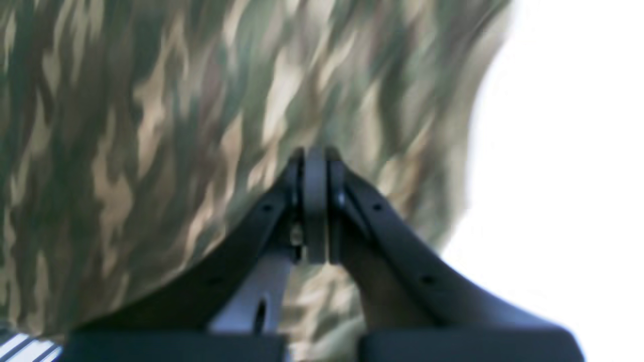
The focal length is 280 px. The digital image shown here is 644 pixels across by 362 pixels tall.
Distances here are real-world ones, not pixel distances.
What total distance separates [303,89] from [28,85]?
201mm

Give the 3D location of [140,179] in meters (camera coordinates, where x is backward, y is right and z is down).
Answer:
(-0.210, -0.139, -0.002)

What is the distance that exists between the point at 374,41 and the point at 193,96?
14.0 centimetres

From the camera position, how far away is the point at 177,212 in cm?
21.3

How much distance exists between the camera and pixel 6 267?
0.695 feet

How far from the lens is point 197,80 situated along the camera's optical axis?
7.88 inches

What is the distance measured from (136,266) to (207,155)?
4.20 inches

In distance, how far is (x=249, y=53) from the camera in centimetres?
19.9

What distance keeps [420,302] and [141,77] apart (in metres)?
0.24

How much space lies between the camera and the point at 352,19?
0.669 feet

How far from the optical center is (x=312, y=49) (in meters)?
0.20

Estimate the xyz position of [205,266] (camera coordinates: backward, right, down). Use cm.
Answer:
(-6.1, -2.6, 1.9)

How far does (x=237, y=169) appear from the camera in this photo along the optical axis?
21.1 cm

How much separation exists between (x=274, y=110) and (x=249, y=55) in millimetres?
42

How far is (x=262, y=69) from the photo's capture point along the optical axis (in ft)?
0.66

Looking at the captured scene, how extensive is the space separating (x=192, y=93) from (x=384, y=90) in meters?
0.14

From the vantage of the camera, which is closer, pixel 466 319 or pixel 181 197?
pixel 466 319

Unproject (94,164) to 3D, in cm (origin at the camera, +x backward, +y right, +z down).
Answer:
(-20.6, -17.2, -1.3)

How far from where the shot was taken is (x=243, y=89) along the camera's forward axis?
20.2 cm

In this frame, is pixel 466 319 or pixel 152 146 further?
pixel 152 146
